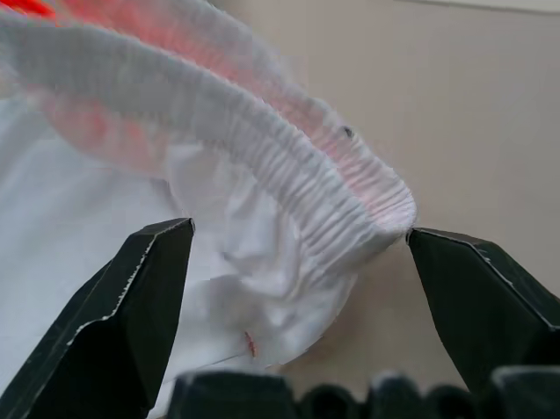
estimated depth of pixel <534, 314>: 5.9 cm.
pixel <441, 307> depth (from camera): 8.4 cm.
dist pixel <527, 365> to pixel <224, 184>: 8.4 cm.
depth of pixel <224, 184>: 10.8 cm.
pixel <143, 199> observed depth: 13.8 cm.
